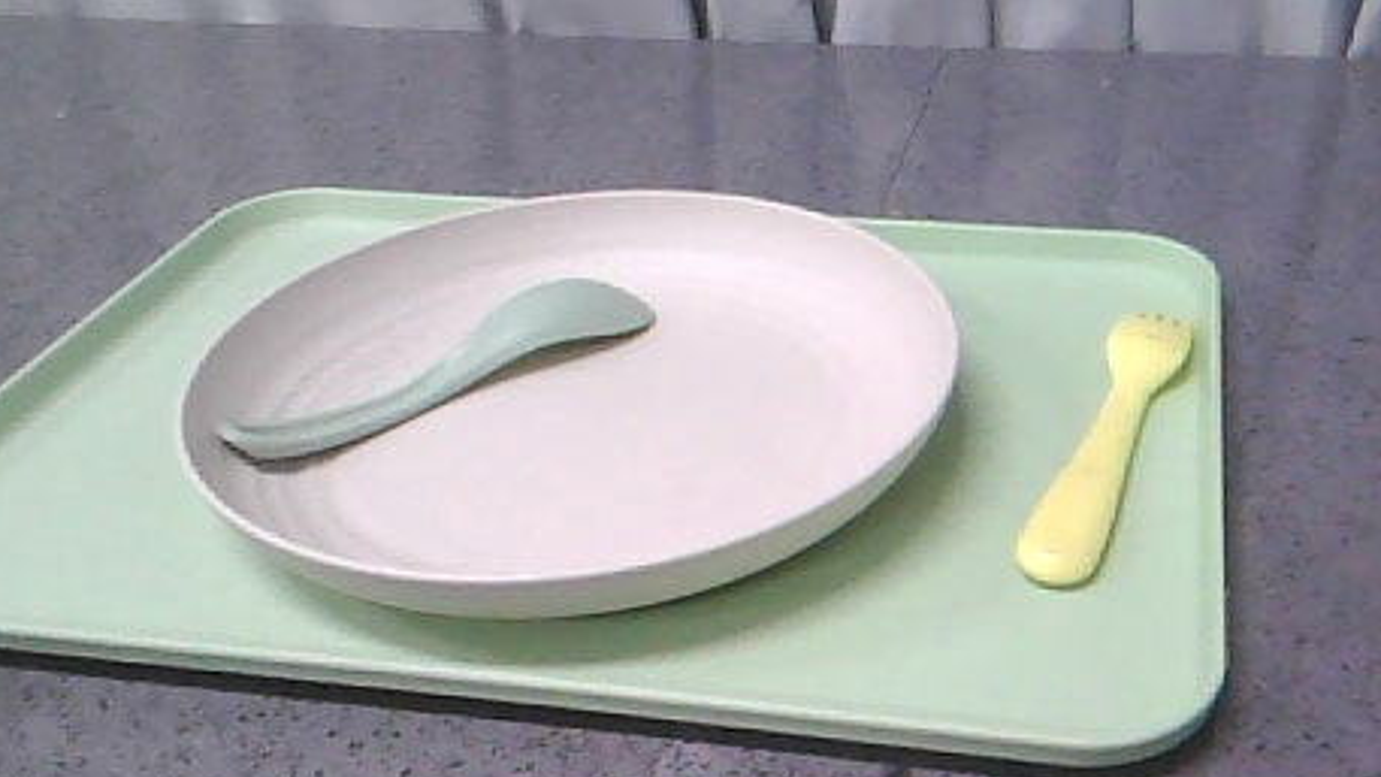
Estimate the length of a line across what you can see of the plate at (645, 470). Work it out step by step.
Real size ≈ 21.6 cm
Edge pixels: (183, 440), (956, 370)
Size in pixels = √((956 - 183)² + (440 - 370)²) = 776 px
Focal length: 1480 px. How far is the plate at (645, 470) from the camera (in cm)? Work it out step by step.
Depth = focal length × real size / size in pixels = 1480 × 21.6 / 776 = 41.2 cm
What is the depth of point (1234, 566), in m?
0.400
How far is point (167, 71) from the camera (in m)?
0.748
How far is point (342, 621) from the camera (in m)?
0.389
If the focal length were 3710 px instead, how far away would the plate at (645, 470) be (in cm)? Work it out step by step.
Depth = focal length × real size / size in pixels = 3710 × 21.6 / 776 = 103.3 cm
